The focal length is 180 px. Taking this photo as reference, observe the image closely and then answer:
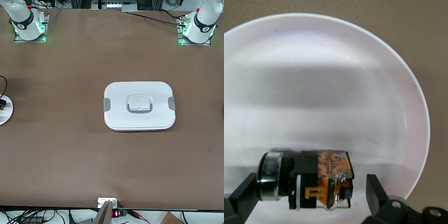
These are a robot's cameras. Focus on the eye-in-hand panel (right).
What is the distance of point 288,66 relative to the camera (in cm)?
12.2

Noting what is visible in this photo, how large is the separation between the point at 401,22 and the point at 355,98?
0.062 metres

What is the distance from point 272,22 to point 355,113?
0.272 ft

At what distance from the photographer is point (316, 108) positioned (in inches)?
5.32

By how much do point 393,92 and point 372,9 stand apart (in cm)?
5.8

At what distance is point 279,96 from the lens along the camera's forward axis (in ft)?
0.421

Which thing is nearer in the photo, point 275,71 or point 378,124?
point 275,71

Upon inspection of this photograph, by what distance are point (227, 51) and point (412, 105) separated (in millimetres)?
130

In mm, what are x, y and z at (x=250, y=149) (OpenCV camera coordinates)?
(-67, 29, 138)

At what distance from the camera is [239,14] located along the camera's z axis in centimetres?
11.5

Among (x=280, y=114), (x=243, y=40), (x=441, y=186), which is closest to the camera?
(x=243, y=40)

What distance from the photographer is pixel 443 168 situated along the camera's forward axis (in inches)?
6.68

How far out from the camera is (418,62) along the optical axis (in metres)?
0.138

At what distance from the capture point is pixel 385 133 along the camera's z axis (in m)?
0.147

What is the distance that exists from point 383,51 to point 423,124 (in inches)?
2.42

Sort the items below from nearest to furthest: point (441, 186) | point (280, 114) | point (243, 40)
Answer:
point (243, 40) → point (280, 114) → point (441, 186)

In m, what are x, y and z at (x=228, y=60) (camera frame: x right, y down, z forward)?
(-0.069, -0.034, 0.112)

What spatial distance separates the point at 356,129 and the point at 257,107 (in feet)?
0.253

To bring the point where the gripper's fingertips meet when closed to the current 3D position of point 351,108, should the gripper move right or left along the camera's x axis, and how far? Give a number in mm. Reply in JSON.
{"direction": "right", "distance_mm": 31}

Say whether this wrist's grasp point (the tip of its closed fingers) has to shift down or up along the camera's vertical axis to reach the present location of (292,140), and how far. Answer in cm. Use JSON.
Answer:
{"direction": "up", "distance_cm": 3.8}

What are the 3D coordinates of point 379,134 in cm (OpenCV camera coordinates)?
(3.5, 1.8, 14.8)

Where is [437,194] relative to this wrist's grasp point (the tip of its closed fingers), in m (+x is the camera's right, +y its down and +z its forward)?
(0.117, 0.019, 0.016)

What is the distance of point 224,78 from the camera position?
117mm

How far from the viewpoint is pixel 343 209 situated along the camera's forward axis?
163 millimetres

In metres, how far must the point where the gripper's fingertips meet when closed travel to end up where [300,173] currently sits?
0.050

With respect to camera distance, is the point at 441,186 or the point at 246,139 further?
the point at 441,186
